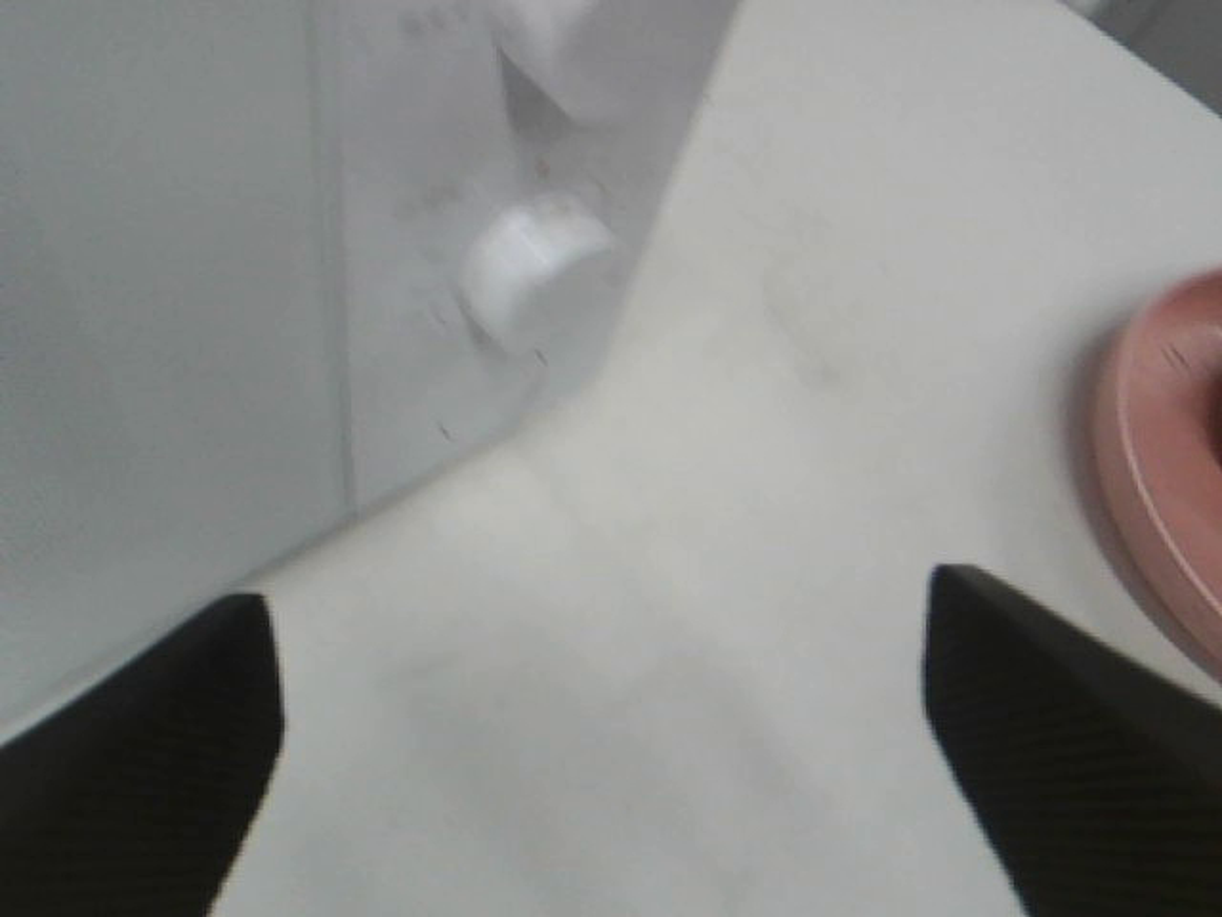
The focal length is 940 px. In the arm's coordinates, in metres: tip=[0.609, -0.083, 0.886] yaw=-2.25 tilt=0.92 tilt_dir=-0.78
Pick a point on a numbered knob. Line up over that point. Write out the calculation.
Numbered knob: pixel (541, 262)
Spot straight below the gripper: (513, 840)
Offset right in the picture ≈ -0.009 m, after correcting for the viewing angle (in raw pixels, the point is right of the landing spot)
Offset up in the picture ≈ 0.101 m
Picture right, in the arm's axes = (cos(yaw), sin(yaw)) = (cos(-2.25), sin(-2.25)) = (-0.628, -0.778)
Picture up, in the arm's axes = (-sin(yaw), cos(yaw)) = (0.778, -0.628)
Move = offset right × picture right + offset up × picture up = -0.009 × (-0.628, -0.778) + 0.101 × (0.778, -0.628) = (0.084, -0.056) m
New position = tip + move = (0.609, -0.083) + (0.084, -0.056) = (0.693, -0.139) m
Length of the move = √(0.084² + (-0.056)²) = 0.101 m
Lined up before the move (within 0.02 m)? 0.101 ≥ 0.02, so no
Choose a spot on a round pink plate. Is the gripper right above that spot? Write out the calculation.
Round pink plate: pixel (1159, 392)
Spot straight below the gripper: (513, 840)
Offset right in the picture ≈ 0.251 m
Offset up in the picture ≈ 0.174 m
Picture right, in the arm's axes = (cos(yaw), sin(yaw)) = (cos(-2.25), sin(-2.25)) = (-0.628, -0.778)
Picture up, in the arm's axes = (-sin(yaw), cos(yaw)) = (0.778, -0.628)
Move = offset right × picture right + offset up × picture up = 0.251 × (-0.628, -0.778) + 0.174 × (0.778, -0.628) = (-0.022, -0.305) m
New position = tip + move = (0.609, -0.083) + (-0.022, -0.305) = (0.587, -0.388) m
Length of the move = √((-0.022)² + (-0.305)²) = 0.306 m
Lined up (within 0.02 m)? 0.306 ≥ 0.02, so no
